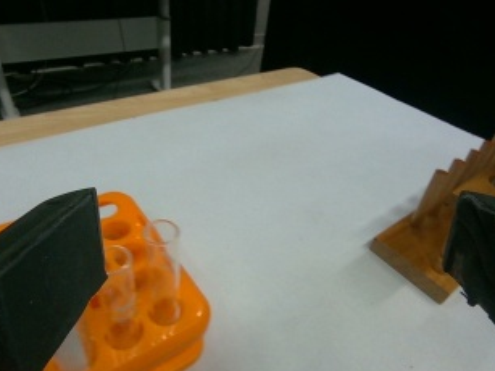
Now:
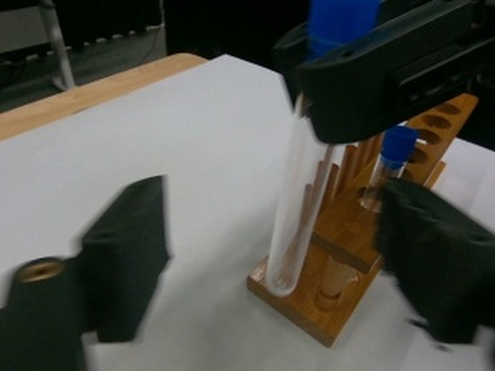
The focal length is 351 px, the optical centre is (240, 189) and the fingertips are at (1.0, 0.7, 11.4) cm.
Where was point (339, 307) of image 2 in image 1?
[452, 273]
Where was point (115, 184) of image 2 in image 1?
[260, 156]
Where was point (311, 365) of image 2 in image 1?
[422, 316]
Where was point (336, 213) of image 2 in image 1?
[472, 187]
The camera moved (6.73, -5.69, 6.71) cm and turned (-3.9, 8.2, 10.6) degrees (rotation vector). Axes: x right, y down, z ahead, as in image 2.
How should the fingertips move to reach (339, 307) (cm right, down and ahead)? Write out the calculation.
In image 1: (452, 273)
Lens distortion: small
Without the rotation = (452, 273) rotated by (3.9, -8.2, -10.6) degrees = (395, 211)
Shift in y = 211 − 307 = -96 px
Pixels from centre = 211 − 189 = 22 px
Depth = (focal length × move down − pixels from centre × move ahead) / shift = (351 × (-5.69) − 22 × 6.71) / (-96) = (-1997.19 − 147.62) / (-96) = -2144.81 / (-96) = 22.3 cm
Right of the camera = (x − centre x) × depth / focal length = (339 − 240) × 22.3 / 351 = 6.3 cm
Down from the camera = (y − centre y) × depth / focal length = (307 − 189) × 22.3 / 351 = 7.5 cm
Offset = (right, down, depth) − fingertips = (6.3, 7.5, 22.3) − (1.0, 0.7, 11.4) = (5.3, 6.8, 10.9) cm
If I closed now, would that point be between the fingertips? no
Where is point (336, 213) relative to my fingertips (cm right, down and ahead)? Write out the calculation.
In image 1: (472, 187)
Lens distortion: small
Without the rotation = (472, 187) rotated by (3.9, -8.2, -10.6) degrees = (401, 129)
Shift in y = 129 − 213 = -84 px
Pixels from centre = 129 − 189 = -60 px
Depth = (focal length × move down − pixels from centre × move ahead) / shift = (351 × (-5.69) − (-60) × 6.71) / (-84) = (-1997.19 − (-402.6)) / (-84) = -1594.59 / (-84) = 19.0 cm
Right of the camera = (x − centre x) × depth / focal length = (336 − 240) × 19.0 / 351 = 5.2 cm
Down from the camera = (y − centre y) × depth / focal length = (213 − 189) × 19.0 / 351 = 1.3 cm
Offset = (right, down, depth) − fingertips = (5.2, 1.3, 19.0) − (1.0, 0.7, 11.4) = (4.2, 0.6, 7.6) cm
If I closed now, would that point be between the fingertips? no
